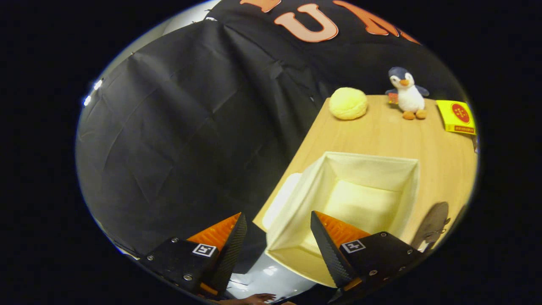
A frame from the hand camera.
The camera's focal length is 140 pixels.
In camera coordinates, the spot at pixel [283, 259] has a depth of 18.4 cm.
In camera coordinates, the spot at pixel [167, 99] has a depth of 47.7 cm.
In camera coordinates, the spot at pixel [374, 173] has a depth of 23.1 cm.
